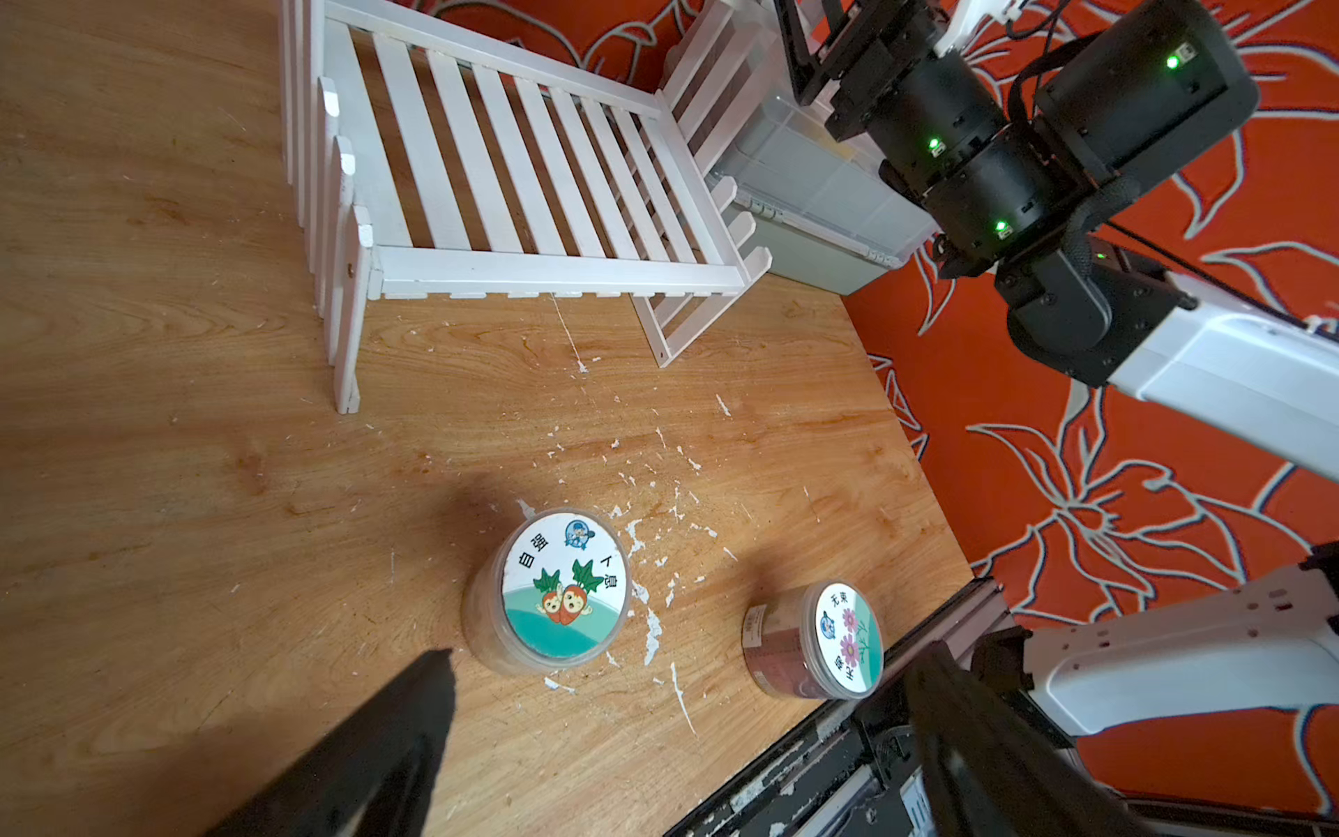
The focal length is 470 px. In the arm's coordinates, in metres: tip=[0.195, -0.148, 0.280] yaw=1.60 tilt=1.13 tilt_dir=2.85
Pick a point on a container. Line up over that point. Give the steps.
Container: pixel (546, 597)
Spot straight below the gripper: (428, 703)
Error right in the picture ≈ 0.033 m
Error up in the picture ≈ 0.046 m
Picture right, in the arm's axes = (cos(yaw), sin(yaw)) = (cos(1.60), sin(1.60)) = (-0.029, 1.000)
Picture up, in the arm's axes = (-sin(yaw), cos(yaw)) = (-1.000, -0.029)
Move = error right · picture right + error up · picture up = 0.033 · (-0.029, 1.000) + 0.046 · (-1.000, -0.029) = (-0.047, 0.032) m
Goal = tip + move = (0.195, -0.148) + (-0.047, 0.032) = (0.148, -0.116) m
Length of the move = √((-0.047)² + 0.032²) = 0.057 m
Lined up before moving (within 0.02 m)? 0.057 ≥ 0.02, so no
